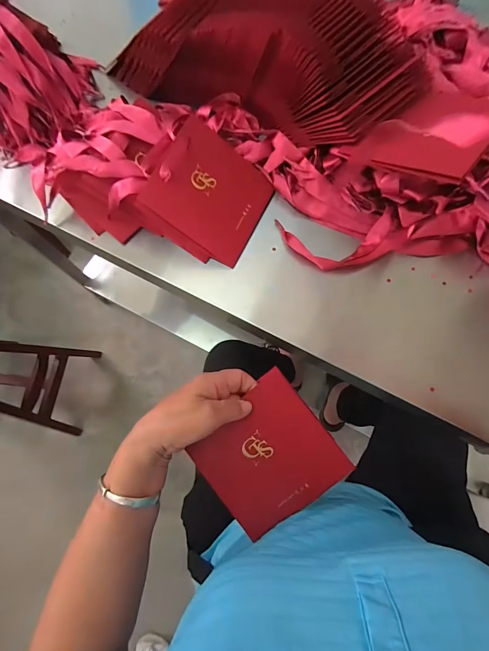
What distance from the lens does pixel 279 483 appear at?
1.055 ft

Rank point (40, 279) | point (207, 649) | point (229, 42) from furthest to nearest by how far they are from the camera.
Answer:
point (40, 279) → point (229, 42) → point (207, 649)

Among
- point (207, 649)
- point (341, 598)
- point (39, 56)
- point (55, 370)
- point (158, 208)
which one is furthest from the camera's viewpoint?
point (55, 370)

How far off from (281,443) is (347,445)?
33.31 inches

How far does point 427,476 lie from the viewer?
18.50 inches

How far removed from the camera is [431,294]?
1.560 feet

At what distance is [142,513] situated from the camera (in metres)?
0.292

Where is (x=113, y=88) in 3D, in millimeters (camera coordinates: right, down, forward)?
(-232, -419, 533)

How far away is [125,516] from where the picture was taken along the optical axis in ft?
0.912

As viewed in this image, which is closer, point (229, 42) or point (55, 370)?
point (229, 42)

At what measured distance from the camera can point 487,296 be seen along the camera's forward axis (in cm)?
39.9

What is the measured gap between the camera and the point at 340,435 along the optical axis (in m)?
1.063

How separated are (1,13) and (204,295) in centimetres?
54.3

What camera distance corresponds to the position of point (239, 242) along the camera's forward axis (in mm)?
401

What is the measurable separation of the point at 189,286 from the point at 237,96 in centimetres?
40.7

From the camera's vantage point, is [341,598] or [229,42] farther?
[229,42]

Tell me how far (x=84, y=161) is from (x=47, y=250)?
0.740 metres

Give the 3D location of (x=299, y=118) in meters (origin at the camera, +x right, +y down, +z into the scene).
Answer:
(0.071, -0.269, 0.392)

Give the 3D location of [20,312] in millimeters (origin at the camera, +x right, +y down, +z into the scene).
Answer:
(-1076, -63, 1450)

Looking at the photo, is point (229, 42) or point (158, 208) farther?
point (229, 42)

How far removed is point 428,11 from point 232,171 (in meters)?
0.378

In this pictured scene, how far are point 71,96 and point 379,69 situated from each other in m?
0.459

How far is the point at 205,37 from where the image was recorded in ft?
1.319
